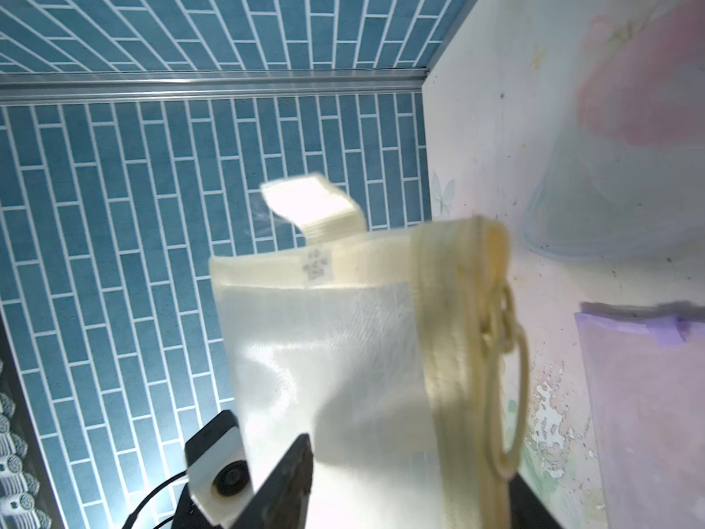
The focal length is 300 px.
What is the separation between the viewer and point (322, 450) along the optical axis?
9.9cm

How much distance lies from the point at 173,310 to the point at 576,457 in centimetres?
69.1

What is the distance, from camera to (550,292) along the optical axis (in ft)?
0.979

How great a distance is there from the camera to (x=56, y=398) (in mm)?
626

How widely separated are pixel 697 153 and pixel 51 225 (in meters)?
0.866

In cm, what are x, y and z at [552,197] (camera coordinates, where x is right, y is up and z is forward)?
(20.2, 6.3, 28.2)

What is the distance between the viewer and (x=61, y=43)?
481 mm

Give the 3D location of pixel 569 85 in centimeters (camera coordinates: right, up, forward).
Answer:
(19.5, 14.9, 25.0)

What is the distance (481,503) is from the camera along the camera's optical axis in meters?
0.065

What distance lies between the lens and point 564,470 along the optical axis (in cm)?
30.3

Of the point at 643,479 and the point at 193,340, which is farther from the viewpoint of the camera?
the point at 193,340

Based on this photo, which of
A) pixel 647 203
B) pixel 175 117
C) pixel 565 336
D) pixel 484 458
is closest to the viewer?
pixel 484 458

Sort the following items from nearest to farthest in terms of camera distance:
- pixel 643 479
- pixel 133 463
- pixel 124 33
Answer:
1. pixel 643 479
2. pixel 124 33
3. pixel 133 463

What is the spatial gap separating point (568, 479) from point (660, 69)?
36.4cm

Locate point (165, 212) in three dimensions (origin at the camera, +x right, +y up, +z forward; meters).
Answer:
(-0.353, 0.091, 0.613)

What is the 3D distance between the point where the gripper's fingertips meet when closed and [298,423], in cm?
3.2

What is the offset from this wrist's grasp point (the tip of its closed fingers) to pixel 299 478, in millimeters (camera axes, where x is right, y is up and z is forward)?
(-25, -1, -12)

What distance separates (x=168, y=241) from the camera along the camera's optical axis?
0.618 metres

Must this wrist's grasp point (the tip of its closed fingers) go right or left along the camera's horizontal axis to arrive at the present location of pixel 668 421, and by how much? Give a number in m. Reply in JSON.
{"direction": "right", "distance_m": 0.223}

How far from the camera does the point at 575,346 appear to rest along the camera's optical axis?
10.70 inches

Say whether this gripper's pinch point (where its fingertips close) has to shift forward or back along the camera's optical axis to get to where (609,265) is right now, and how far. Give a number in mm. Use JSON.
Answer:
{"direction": "forward", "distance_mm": 135}

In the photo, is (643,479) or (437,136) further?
(437,136)

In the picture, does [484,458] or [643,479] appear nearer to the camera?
[484,458]

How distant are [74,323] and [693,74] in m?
0.883

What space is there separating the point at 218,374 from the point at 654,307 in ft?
2.304

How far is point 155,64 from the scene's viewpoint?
54.6 cm

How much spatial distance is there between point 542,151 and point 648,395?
0.730ft
